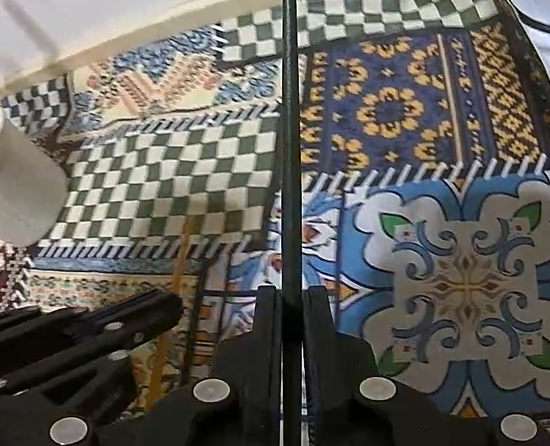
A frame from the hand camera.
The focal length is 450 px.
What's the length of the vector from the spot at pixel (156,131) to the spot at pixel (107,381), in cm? About 24.1 cm
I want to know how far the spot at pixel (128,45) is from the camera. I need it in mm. About 382 mm
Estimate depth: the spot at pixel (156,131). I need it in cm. About 34.6 cm
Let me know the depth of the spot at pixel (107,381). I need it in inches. About 5.7 in
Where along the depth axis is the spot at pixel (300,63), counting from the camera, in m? About 0.327 m
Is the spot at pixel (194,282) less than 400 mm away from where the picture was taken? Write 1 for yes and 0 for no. 1
